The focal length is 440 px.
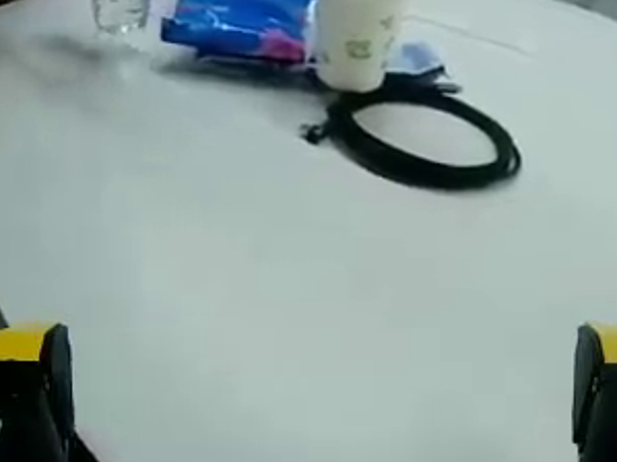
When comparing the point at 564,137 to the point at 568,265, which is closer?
the point at 568,265

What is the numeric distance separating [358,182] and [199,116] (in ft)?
0.425

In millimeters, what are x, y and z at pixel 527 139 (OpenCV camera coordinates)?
(179, -68, 323)

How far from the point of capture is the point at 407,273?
0.695 ft

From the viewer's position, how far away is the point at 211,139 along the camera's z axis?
0.286 meters

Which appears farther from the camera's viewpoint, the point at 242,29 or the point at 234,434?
the point at 242,29

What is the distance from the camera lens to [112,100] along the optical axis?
12.50 inches

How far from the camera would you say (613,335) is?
9.1 centimetres

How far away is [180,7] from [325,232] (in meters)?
0.258

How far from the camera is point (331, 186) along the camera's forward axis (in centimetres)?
25.7

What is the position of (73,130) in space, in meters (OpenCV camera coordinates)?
(-0.170, -0.065, 0.279)

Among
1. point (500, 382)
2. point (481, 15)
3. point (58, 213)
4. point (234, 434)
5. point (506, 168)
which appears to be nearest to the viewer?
point (234, 434)

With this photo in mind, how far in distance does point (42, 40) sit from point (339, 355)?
1.588 feet

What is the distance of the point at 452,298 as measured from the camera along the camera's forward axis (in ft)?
0.657

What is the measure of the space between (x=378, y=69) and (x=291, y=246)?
6.32 inches

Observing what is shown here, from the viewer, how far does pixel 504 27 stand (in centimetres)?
58.7

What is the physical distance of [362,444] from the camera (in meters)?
0.146
